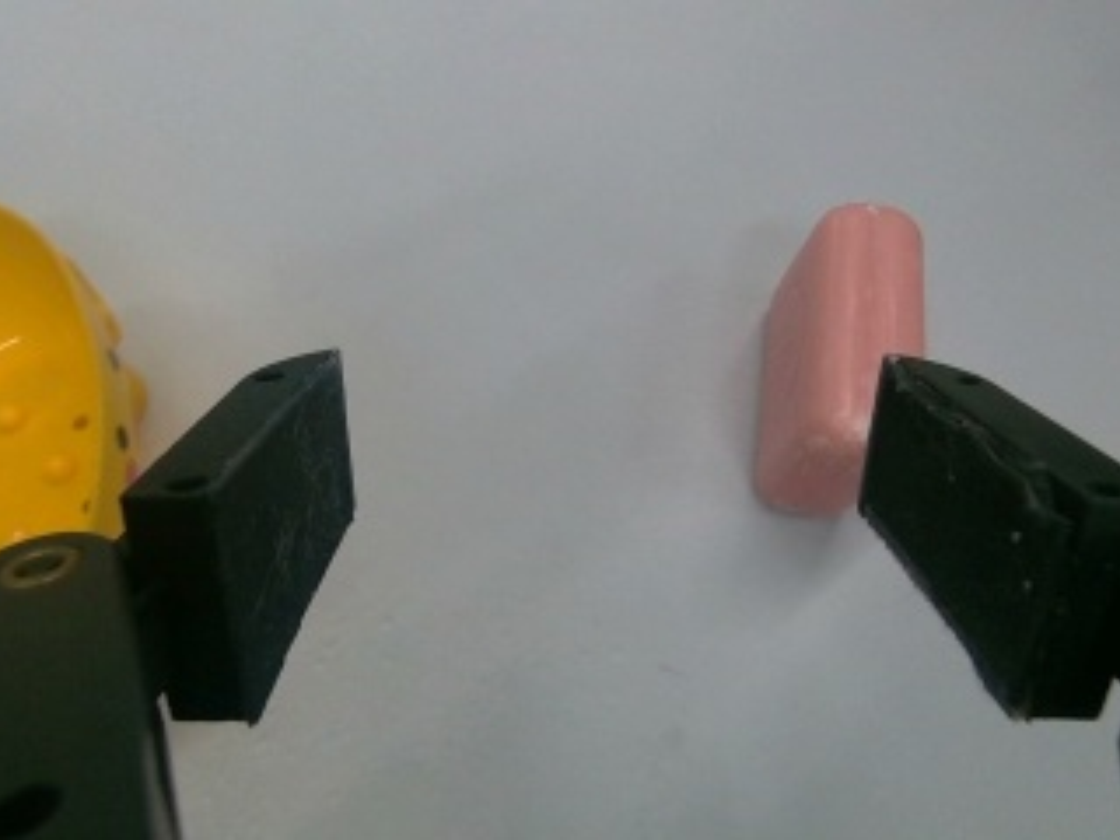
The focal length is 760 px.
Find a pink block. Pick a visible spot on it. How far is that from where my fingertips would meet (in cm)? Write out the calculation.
Where the fingertips would meet: at (593, 387), depth ≈ 10.8 cm
Pink block: at (845, 316), depth ≈ 19.4 cm
Forward = object depth − fingertip depth = 19.4 − 10.8 = 8.6 cm
Right of the fingertips ≈ 6.8 cm
Down from the fingertips ≈ -2.2 cm
Distance = √(forward² + right² + down²) = √(8.6² + 6.8² + (-2.2)²) = 11.2 cm
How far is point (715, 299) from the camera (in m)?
0.256
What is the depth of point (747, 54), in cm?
30.6
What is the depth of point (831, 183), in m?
0.281
